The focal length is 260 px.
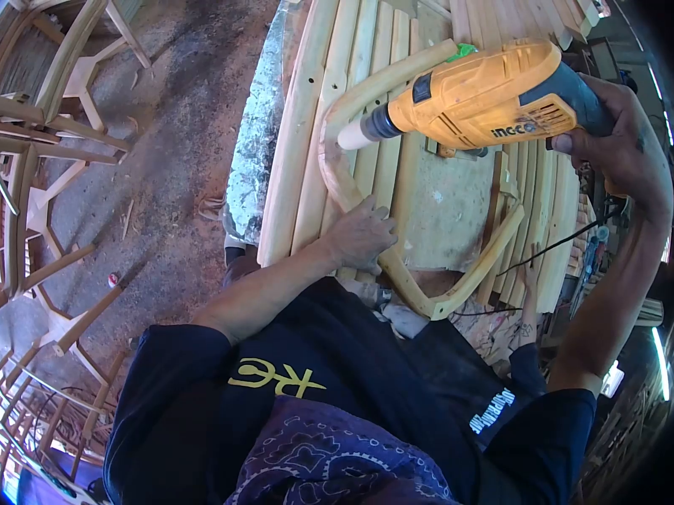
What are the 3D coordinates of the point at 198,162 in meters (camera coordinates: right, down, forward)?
(-0.645, -0.427, 1.043)

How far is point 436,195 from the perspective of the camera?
0.66m

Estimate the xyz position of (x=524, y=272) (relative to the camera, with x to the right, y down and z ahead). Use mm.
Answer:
(676, 79, 750)

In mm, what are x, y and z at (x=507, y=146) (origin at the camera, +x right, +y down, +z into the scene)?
(617, -360, 717)

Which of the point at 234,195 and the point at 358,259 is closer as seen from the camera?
the point at 358,259

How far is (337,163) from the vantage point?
0.40m

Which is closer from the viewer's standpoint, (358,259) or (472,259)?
(358,259)

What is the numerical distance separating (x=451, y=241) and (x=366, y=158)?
1.331 feet

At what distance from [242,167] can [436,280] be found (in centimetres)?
174.1

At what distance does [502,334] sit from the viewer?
7.404 ft

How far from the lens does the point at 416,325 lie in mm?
1156

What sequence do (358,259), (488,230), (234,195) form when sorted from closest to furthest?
(358,259)
(234,195)
(488,230)

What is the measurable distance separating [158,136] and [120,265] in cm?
69.0

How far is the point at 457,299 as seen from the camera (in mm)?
593

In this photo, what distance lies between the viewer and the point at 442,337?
0.99 m

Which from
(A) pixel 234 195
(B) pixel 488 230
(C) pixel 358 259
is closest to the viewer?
(C) pixel 358 259

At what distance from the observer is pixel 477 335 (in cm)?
219.6

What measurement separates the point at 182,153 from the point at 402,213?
105.4 centimetres

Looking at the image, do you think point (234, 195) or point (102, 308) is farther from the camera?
point (102, 308)

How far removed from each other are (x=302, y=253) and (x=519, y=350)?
36.04 inches

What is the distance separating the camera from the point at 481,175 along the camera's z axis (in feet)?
2.33

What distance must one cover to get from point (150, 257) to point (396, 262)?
1175mm

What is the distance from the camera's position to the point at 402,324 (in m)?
1.22
